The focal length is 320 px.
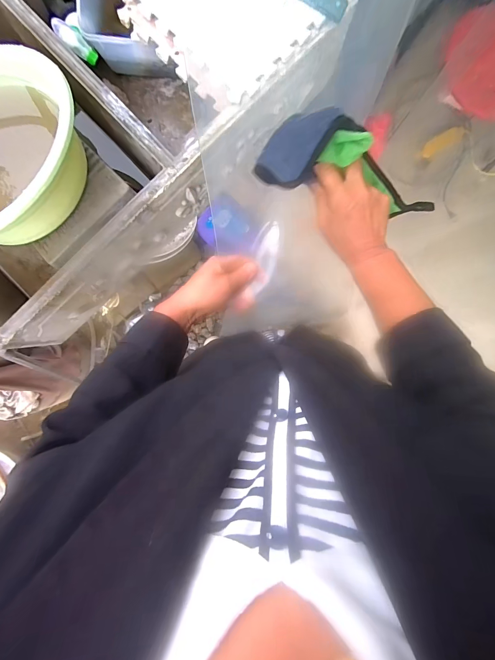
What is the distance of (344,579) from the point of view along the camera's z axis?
15.0 cm

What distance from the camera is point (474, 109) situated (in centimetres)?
113.8

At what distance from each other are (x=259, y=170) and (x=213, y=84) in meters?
0.473

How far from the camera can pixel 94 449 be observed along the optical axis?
234mm

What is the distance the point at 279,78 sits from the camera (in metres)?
0.622

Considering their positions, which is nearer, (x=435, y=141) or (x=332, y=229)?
(x=332, y=229)

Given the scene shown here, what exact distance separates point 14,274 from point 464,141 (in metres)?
1.722

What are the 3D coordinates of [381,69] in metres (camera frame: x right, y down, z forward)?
(0.522, -1.012, 1.232)

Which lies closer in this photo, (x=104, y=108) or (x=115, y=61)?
(x=104, y=108)

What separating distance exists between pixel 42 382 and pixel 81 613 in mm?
1272

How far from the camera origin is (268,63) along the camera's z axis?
61.2 cm

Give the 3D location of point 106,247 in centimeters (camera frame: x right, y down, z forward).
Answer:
(-28.5, -16.7, 64.2)

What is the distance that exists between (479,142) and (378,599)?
64.78 inches

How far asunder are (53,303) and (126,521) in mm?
584

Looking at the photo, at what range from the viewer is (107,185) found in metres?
0.628

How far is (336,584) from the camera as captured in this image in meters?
0.148

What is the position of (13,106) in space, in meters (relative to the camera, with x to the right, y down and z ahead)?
(-0.552, -0.528, 0.749)

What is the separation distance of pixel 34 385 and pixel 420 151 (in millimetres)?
1849

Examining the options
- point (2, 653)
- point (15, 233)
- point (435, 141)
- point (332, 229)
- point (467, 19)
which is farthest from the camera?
point (435, 141)

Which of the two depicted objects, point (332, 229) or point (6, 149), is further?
point (6, 149)

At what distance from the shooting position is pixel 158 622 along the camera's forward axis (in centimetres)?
14.1

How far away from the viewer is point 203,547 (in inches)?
6.55

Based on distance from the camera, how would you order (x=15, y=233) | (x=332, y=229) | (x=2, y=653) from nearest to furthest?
(x=2, y=653), (x=332, y=229), (x=15, y=233)
